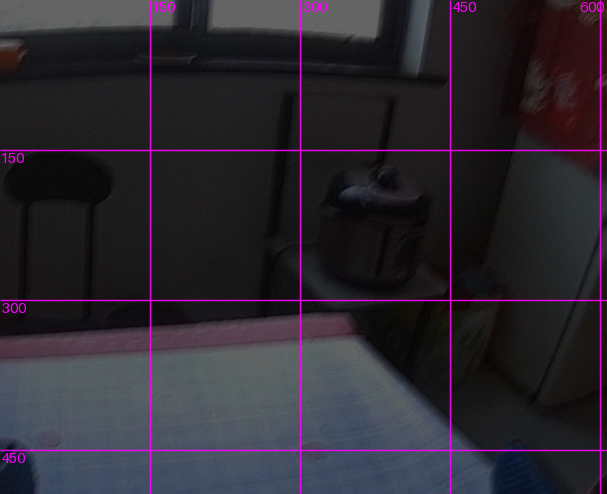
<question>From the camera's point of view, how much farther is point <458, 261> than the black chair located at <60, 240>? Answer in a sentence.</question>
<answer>In this image, point <458, 261> is behind the black chair located at <60, 240> by roughly 0.6 m.</answer>
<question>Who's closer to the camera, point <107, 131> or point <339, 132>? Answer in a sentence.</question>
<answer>Of point <107, 131> and point <339, 132>, the lower depth value goes to point <107, 131>.</answer>
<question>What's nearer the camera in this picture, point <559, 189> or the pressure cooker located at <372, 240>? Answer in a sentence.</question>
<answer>Comparing point <559, 189> and the pressure cooker located at <372, 240>, the smaller distance from the camera belongs to the pressure cooker located at <372, 240>.</answer>
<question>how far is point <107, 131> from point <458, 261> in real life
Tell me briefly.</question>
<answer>Point <458, 261> and point <107, 131> sit about 1.3 m from each other.</answer>
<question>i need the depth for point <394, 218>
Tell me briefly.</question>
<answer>The camera sees point <394, 218> at a depth of 1.4 m.</answer>
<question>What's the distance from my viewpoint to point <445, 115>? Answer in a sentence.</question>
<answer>From the viewpoint of this photo, point <445, 115> is 1.8 m away.</answer>
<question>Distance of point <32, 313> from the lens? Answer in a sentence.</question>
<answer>Relative to the camera, point <32, 313> sits at a depth of 1.4 m.</answer>
